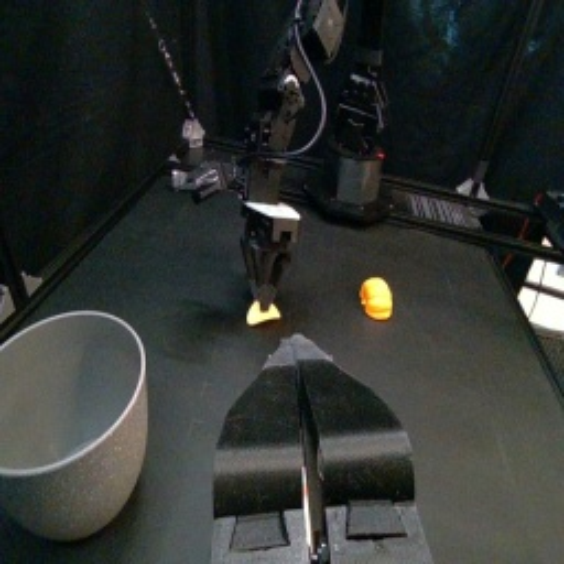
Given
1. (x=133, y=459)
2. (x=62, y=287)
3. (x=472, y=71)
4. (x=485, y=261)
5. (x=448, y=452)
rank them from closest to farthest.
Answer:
(x=133, y=459) → (x=448, y=452) → (x=62, y=287) → (x=485, y=261) → (x=472, y=71)

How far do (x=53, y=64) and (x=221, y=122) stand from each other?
58.6 centimetres

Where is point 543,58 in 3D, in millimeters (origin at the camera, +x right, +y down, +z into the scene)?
(642, -412, 841)

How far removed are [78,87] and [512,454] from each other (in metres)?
0.730

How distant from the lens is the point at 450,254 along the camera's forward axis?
668 mm

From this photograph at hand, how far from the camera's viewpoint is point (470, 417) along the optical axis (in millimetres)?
405

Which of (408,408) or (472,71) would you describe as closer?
(408,408)

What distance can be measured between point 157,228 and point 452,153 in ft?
2.620

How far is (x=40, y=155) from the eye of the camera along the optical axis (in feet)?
1.663

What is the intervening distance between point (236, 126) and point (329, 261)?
594 millimetres

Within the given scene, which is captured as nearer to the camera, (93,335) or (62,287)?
(93,335)

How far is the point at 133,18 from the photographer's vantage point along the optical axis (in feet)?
2.289

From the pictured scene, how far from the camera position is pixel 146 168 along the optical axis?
801 mm

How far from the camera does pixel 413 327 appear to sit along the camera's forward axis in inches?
20.10

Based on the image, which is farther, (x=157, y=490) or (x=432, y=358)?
(x=432, y=358)

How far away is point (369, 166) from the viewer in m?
0.724

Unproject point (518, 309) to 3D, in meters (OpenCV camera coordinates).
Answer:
(0.392, 0.034, 0.565)

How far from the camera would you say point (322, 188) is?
0.793 metres

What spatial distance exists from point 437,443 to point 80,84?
2.183 feet

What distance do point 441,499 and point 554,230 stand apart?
650mm

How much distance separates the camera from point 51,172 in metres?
0.529

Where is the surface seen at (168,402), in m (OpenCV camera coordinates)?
(-0.126, 0.100, 0.382)

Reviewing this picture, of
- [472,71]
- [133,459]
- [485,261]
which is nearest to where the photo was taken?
[133,459]
